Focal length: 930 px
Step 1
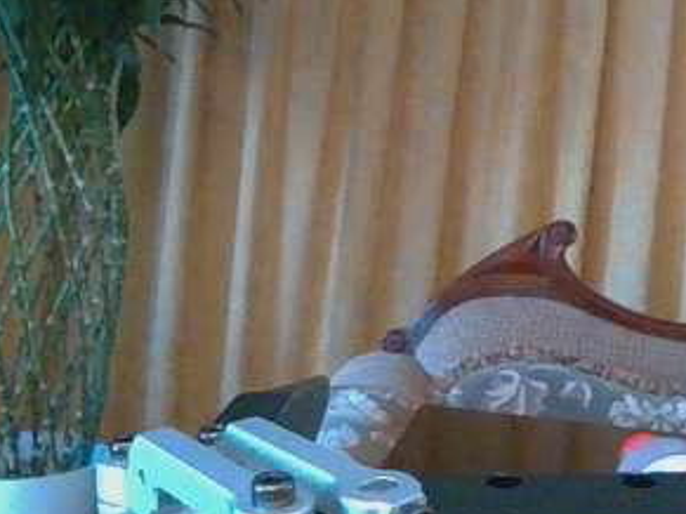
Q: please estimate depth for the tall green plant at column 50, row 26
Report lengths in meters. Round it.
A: 1.9
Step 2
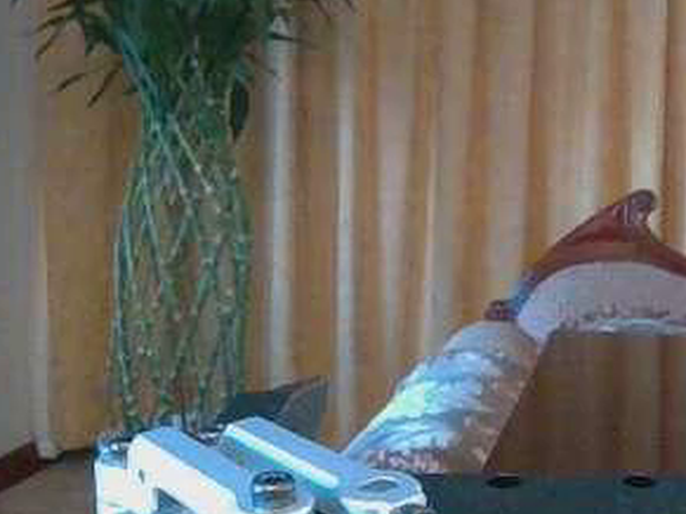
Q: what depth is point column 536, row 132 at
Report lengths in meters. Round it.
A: 2.5
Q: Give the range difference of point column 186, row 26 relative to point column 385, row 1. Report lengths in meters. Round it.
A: -0.6
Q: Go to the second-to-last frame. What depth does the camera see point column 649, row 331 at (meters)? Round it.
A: 1.8
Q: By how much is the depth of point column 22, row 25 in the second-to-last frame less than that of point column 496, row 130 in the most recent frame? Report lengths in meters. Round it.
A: 0.7
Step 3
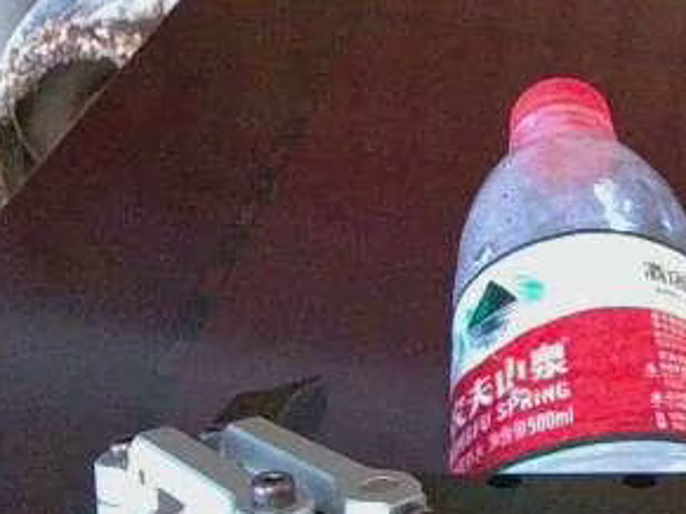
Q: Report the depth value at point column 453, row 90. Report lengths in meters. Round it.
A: 0.4
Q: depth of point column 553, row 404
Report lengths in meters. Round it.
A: 0.2
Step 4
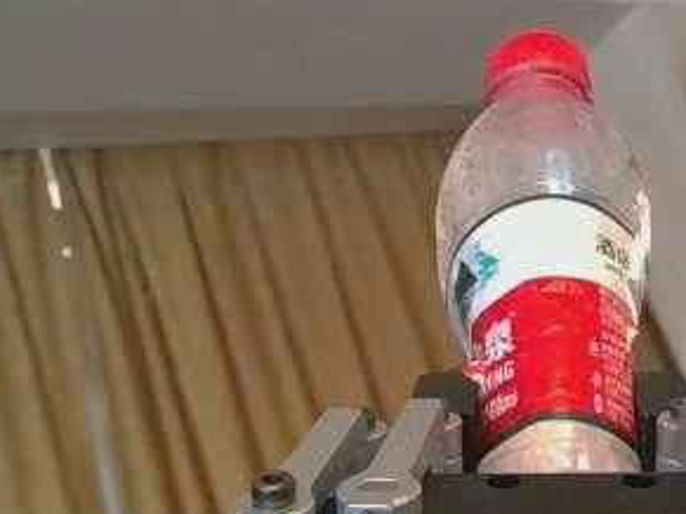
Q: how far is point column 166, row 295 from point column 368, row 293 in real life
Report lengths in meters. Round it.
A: 0.5
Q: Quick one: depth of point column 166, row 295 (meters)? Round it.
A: 2.0
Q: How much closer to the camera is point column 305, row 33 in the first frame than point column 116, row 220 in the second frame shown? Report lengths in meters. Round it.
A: 0.4
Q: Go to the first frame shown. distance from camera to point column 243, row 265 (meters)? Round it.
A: 2.5
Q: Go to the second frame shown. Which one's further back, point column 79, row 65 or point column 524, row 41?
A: point column 79, row 65
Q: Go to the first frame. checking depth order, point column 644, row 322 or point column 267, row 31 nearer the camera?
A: point column 644, row 322
